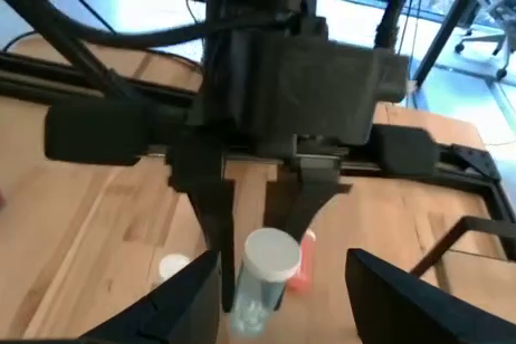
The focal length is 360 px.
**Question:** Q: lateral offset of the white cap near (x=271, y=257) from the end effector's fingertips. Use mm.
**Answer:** Left by 4mm.

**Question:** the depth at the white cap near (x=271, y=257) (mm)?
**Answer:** 148mm.

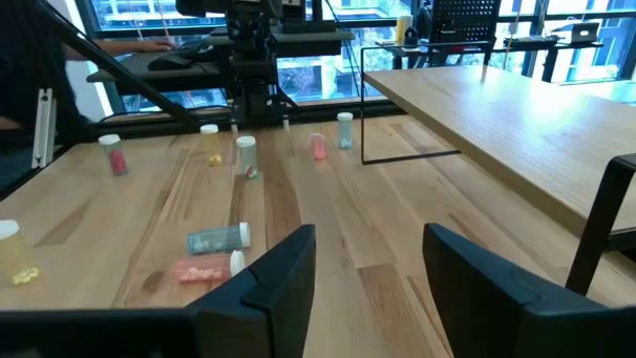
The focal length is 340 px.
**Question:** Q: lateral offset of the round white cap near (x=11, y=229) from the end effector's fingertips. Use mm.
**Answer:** Left by 325mm.

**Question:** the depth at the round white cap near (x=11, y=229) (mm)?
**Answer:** 318mm.

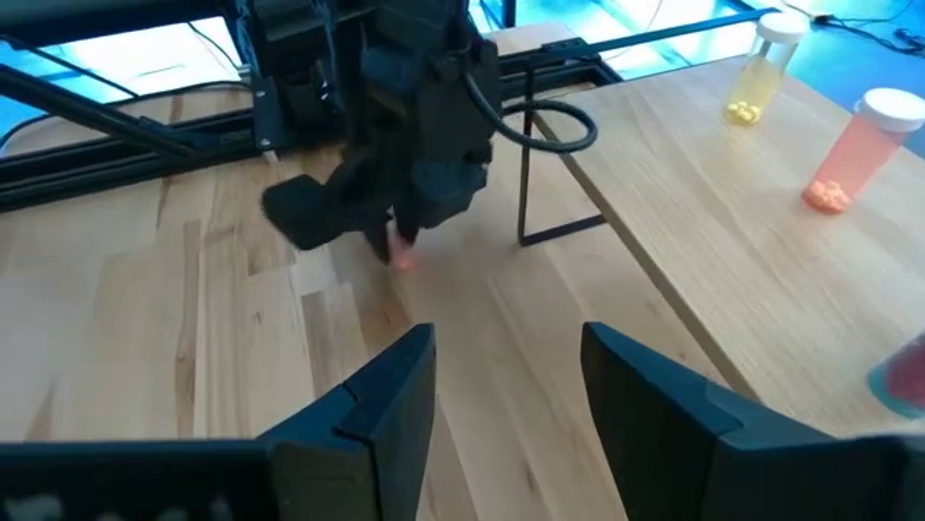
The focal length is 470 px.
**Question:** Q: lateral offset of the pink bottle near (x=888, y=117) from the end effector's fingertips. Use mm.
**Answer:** Right by 179mm.

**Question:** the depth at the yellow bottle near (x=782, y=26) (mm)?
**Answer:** 267mm.

